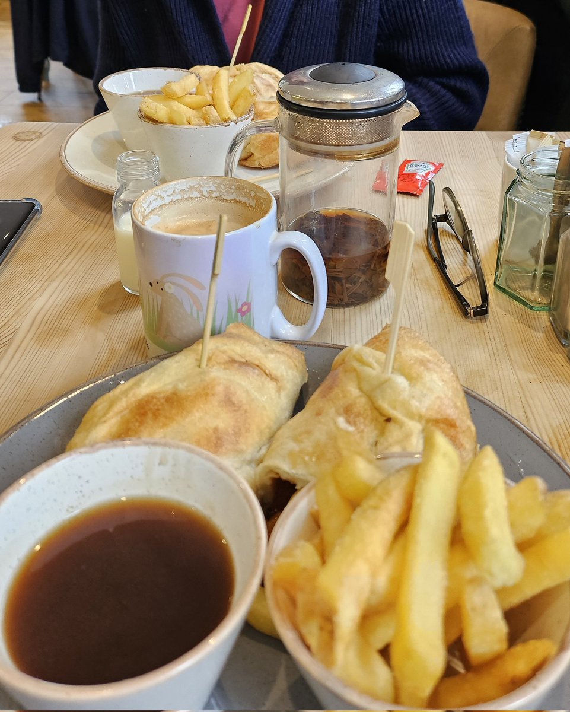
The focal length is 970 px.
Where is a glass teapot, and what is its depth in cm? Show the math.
Position in the image: (337, 173)
Endpoints: (337, 64), (338, 305)
Size in the image = sqrt((338 - 337)**2 + (305 - 64)**2) = 241 px
Real size ~ 15.4 cm
Depth = focal length * real size / size in the image = 970 * 15.4 / 241 = 62.0 cm
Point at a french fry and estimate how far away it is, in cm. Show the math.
Position in the image: (362, 554)
Endpoints: (335, 663), (403, 469)
Size in the image = sqrt((403 - 335)**2 + (663 - 469)**2) = 206 px
Real size ~ 7.7 cm
Depth = focal length * real size / size in the image = 970 * 7.7 / 206 = 36.3 cm
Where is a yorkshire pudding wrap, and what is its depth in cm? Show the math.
Position in the image: (206, 399)
Endpoints: (73, 435), (306, 377)
Size in the image = sqrt((306 - 73)**2 + (435 - 377)**2) = 240 px
Real size ~ 11.9 cm
Depth = focal length * real size / size in the image = 970 * 11.9 / 240 = 48.1 cm
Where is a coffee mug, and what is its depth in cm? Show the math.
Position in the image: (192, 257)
Endpoints: (134, 229), (324, 306)
Size in the image = sqrt((324 - 134)**2 + (306 - 229)**2) = 205 px
Real size ~ 11.7 cm
Depth = focal length * real size / size in the image = 970 * 11.7 / 205 = 55.4 cm
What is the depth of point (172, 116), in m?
0.681
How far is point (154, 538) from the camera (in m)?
0.431
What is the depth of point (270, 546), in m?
0.393
